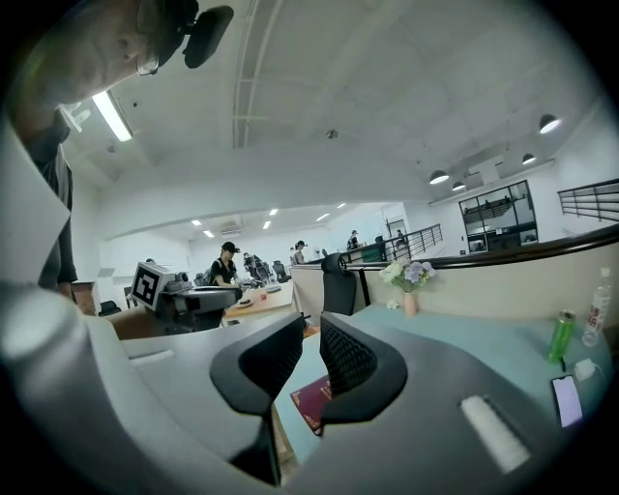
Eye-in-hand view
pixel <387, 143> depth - 2.95 metres.
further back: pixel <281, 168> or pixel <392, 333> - Pixel <281, 168>.
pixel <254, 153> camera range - 2.41 metres.
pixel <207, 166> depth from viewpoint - 2.08 metres.
